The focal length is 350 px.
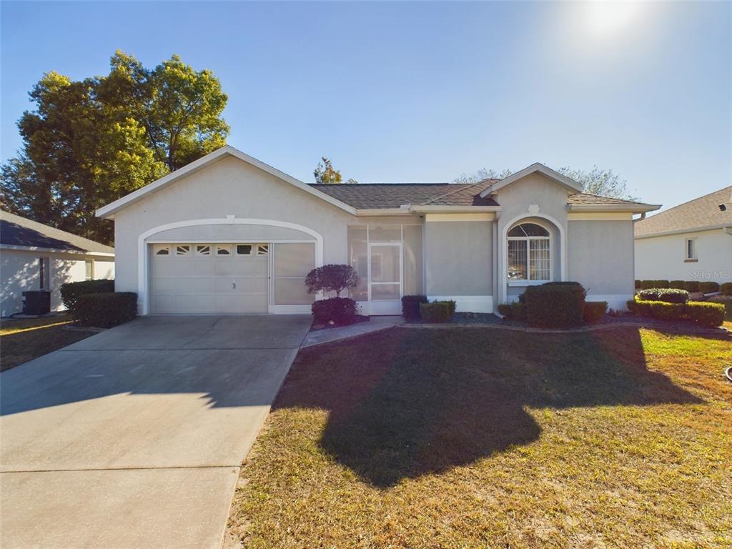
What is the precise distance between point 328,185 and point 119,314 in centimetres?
904

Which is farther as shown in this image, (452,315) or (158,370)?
(452,315)

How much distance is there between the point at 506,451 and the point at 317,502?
2282mm

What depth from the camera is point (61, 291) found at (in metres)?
11.1

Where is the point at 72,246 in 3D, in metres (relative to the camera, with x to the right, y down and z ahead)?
(-14.44, -1.35, 17.27)

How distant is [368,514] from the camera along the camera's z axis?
3.11m

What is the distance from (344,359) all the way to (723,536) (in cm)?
576

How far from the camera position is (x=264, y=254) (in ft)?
38.6

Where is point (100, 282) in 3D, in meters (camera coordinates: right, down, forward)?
(-8.81, 0.25, 11.64)

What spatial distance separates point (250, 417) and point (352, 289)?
22.8ft

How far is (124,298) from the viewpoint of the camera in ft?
35.3

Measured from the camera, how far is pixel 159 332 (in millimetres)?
9797

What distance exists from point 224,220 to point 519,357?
31.4 feet

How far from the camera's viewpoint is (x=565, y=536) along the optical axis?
9.34ft

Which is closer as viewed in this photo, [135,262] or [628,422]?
[628,422]

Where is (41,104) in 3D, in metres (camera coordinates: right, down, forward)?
(-16.61, -8.70, 17.97)

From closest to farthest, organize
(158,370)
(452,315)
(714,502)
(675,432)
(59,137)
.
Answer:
(714,502) → (675,432) → (158,370) → (452,315) → (59,137)

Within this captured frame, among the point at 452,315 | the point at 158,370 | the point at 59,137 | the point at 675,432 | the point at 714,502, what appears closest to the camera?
the point at 714,502

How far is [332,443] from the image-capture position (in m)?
4.32

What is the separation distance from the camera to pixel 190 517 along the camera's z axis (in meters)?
3.09

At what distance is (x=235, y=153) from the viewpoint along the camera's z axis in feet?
36.6

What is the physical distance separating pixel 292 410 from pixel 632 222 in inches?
484
